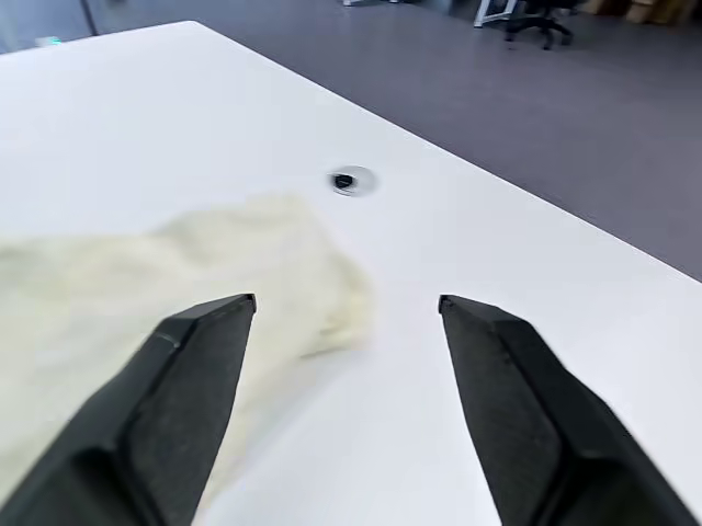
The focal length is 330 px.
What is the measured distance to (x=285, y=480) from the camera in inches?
7.52

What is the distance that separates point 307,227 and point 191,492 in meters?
0.278

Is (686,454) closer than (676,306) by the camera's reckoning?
Yes

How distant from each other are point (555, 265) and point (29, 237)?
485 mm

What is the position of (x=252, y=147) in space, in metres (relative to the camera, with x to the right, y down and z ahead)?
(-0.122, -0.170, 0.418)

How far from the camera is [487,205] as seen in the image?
36.2 centimetres

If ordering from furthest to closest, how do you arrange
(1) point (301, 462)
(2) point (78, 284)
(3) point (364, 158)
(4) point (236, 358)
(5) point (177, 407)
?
(3) point (364, 158) → (2) point (78, 284) → (1) point (301, 462) → (4) point (236, 358) → (5) point (177, 407)

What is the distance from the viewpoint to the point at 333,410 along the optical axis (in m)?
0.218

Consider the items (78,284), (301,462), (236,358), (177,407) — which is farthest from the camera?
(78,284)

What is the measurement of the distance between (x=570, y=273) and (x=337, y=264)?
0.212 m

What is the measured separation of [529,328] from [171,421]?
0.245ft

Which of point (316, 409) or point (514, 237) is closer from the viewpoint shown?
point (316, 409)

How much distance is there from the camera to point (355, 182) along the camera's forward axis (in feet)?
1.245

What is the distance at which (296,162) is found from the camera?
1.318 ft

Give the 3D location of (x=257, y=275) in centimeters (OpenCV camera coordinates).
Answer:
(-8.0, -0.6, 28.7)

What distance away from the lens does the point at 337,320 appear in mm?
261

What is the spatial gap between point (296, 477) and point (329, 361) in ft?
0.245

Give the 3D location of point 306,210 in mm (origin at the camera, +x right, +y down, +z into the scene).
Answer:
(-45, -74, 345)

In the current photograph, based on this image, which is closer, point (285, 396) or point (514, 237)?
point (285, 396)

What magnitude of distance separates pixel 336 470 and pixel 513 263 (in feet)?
0.764

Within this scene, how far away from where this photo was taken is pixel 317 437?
8.14 inches

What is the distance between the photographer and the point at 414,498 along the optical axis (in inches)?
7.43

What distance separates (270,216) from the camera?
33.6 centimetres
